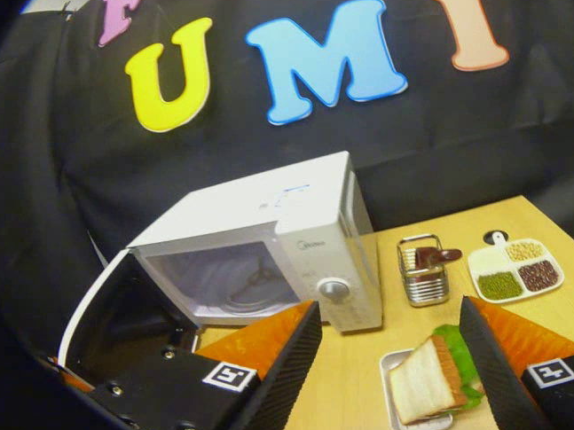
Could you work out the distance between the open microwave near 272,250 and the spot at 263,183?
8.2 in
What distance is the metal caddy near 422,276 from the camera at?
16.1 in
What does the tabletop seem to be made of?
Light-colored wood
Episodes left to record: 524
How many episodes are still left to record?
There are 524 episodes left to record.
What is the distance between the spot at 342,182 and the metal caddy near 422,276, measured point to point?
8.5 in
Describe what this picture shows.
A gripper reaches over a wooden table holding a white microwave with its door open, a sandwich on a tray, a wire holder and a divided dish of beans or grains, with big colorful letters on a black backdrop behind.
